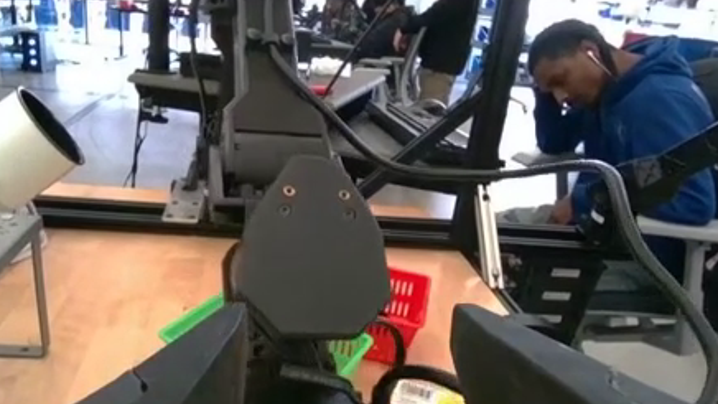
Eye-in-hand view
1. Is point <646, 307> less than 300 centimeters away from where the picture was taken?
Yes.
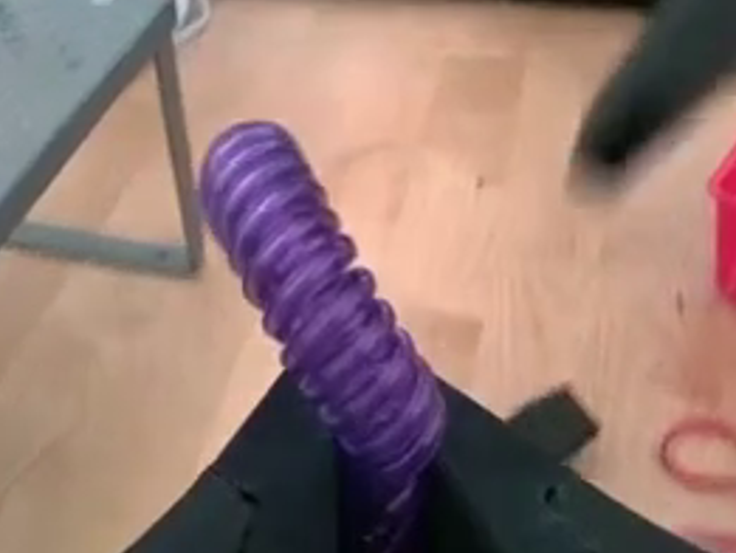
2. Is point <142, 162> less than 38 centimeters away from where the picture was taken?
No.
